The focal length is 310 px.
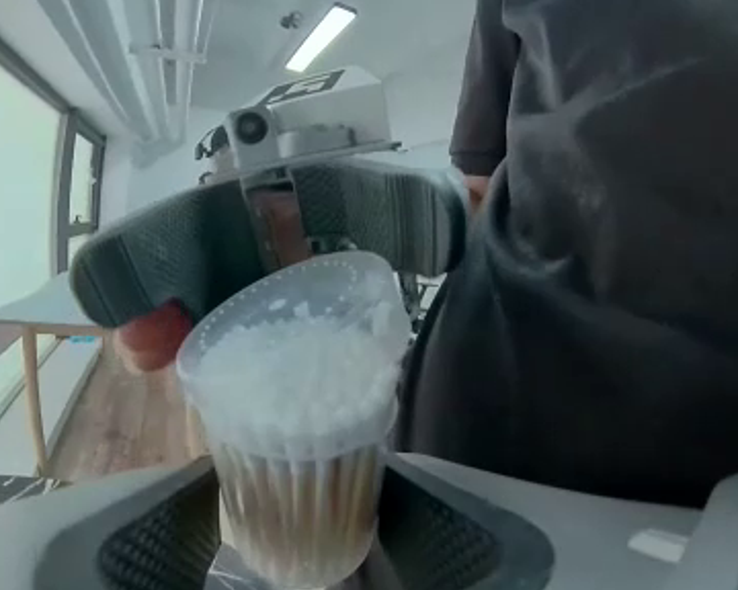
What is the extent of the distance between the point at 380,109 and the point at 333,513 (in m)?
0.176

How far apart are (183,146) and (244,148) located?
13.632 feet

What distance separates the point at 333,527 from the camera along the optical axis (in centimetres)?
6.9

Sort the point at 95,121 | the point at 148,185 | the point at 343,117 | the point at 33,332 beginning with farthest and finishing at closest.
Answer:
the point at 148,185 > the point at 95,121 > the point at 33,332 > the point at 343,117

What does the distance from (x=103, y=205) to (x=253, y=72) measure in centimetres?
265.0

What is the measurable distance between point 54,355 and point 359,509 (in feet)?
8.009

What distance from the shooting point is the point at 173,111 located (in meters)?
2.271

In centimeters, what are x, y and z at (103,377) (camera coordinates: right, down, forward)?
(-168.3, 54.1, 148.1)

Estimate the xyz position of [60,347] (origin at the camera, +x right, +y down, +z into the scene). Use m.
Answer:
(-2.127, 0.361, 1.471)

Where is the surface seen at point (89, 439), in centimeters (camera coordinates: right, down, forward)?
(-130.2, 70.5, 100.2)

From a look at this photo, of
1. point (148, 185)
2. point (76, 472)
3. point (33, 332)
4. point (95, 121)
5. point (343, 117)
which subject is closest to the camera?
point (343, 117)

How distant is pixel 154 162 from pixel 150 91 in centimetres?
167.6

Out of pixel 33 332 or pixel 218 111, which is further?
pixel 218 111

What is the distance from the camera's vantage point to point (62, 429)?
3.136ft

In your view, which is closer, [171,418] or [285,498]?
[285,498]

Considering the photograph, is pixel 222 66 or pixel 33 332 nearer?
pixel 33 332

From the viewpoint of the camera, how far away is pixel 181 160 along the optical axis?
3.211 m

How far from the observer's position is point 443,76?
3270mm

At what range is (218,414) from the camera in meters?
0.063

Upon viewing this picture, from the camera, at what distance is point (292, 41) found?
2881mm

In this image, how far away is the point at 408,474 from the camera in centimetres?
7.4

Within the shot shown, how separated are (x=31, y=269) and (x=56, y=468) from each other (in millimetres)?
1208

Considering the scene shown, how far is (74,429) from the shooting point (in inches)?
39.82
